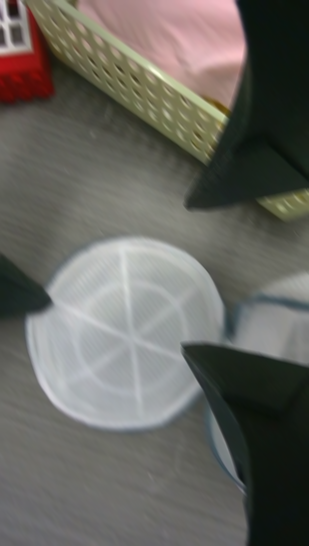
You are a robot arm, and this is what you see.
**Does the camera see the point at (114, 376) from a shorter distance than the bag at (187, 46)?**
no

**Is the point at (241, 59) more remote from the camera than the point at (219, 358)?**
yes

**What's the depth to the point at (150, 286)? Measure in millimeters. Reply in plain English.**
Estimated at 244 mm.

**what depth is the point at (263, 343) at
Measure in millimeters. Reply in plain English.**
The depth is 250 mm.

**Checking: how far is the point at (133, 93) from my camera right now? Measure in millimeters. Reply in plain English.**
The point at (133, 93) sits about 220 mm away.

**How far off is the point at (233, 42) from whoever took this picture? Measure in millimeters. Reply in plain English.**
About 192 mm.

